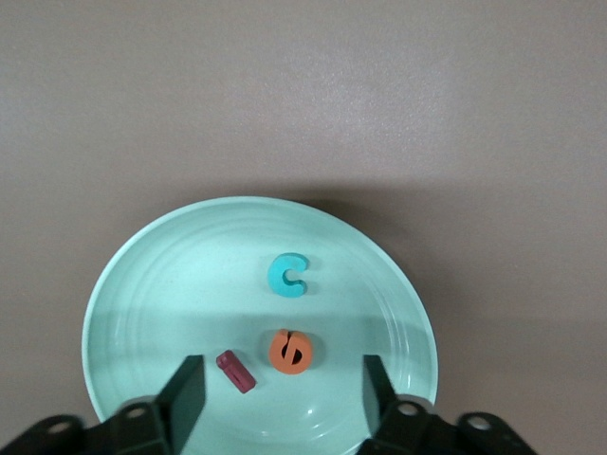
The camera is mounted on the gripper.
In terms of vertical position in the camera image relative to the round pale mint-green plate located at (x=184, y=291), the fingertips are further down.
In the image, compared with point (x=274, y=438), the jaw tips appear higher.
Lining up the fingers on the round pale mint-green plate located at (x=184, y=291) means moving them 6.2 cm left and 2.2 cm up.
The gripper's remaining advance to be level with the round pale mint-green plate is 5.4 cm.
